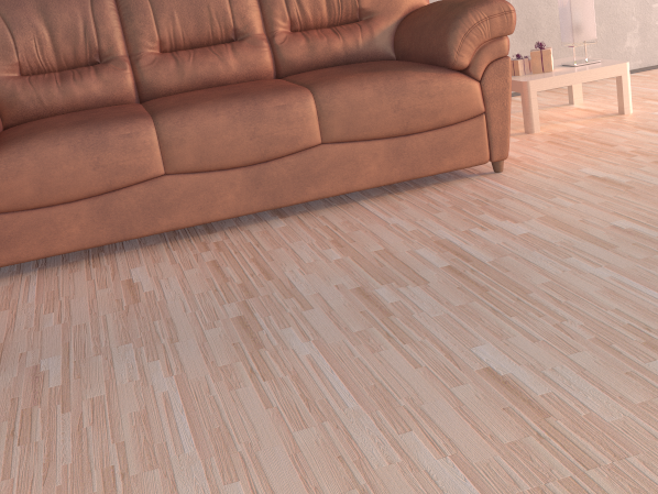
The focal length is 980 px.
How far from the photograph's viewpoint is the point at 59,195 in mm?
3318

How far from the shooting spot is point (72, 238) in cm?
338

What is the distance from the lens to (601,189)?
10.7 ft

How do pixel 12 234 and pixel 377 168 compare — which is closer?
pixel 12 234

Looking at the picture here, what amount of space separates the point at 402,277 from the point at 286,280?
361mm

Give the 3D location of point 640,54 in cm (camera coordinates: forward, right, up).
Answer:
(568, 185, 115)

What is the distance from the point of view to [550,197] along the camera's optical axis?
3271 millimetres

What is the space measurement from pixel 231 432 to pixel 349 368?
33 centimetres

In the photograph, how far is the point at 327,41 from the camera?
405 cm

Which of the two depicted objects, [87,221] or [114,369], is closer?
[114,369]

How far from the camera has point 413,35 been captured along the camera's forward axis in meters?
3.94

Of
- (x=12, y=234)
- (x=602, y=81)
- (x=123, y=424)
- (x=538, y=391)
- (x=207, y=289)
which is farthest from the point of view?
(x=602, y=81)

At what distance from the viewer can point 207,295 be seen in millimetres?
2842

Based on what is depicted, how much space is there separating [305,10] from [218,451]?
2611 millimetres

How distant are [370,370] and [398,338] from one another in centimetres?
18

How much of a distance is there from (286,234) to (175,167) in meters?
0.45

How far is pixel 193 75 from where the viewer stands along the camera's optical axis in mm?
3918

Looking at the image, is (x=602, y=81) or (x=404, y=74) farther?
(x=602, y=81)

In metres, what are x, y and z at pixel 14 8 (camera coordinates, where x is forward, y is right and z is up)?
(3.88, -1.20, 0.92)

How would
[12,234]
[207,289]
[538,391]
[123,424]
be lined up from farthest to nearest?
[12,234]
[207,289]
[123,424]
[538,391]

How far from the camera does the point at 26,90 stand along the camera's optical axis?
3.82 meters

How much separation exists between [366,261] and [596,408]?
1224mm

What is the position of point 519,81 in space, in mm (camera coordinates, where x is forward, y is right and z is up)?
(4369, 863, 747)
